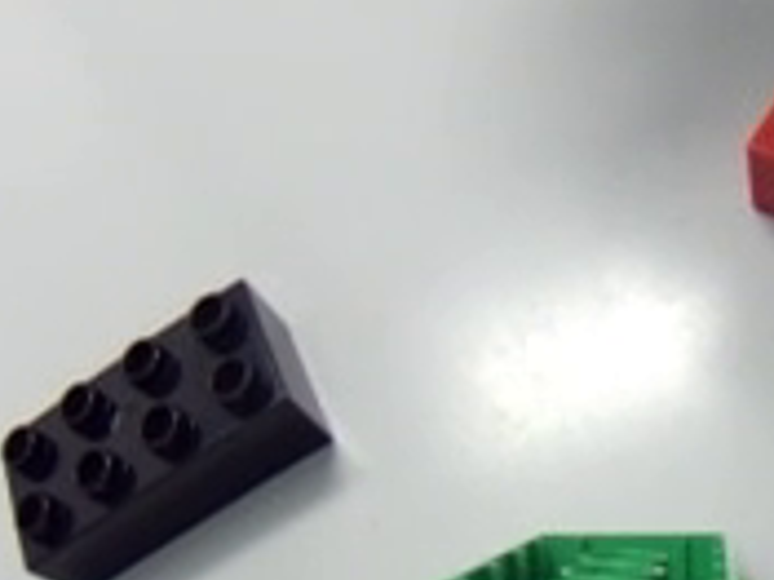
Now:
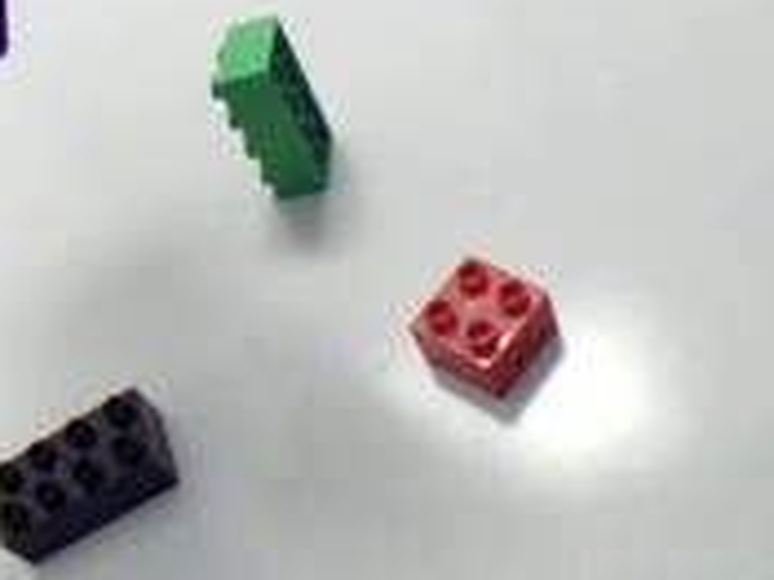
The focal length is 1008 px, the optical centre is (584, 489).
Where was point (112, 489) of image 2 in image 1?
[213, 458]
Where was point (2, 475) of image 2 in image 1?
[19, 449]
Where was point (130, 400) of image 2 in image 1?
[235, 302]
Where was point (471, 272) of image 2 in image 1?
out of view
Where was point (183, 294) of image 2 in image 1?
[306, 144]
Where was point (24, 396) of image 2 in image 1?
[54, 324]
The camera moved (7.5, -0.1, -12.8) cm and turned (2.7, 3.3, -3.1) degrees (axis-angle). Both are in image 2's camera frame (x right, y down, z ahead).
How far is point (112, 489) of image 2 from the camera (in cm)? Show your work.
Same point in image 1: (213, 458)
Lens distortion: too large to triangulate
Estimated depth ~ 29.7 cm
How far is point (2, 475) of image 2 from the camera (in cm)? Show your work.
Same point in image 1: (19, 449)
Lens distortion: too large to triangulate
Estimated depth ~ 29.9 cm
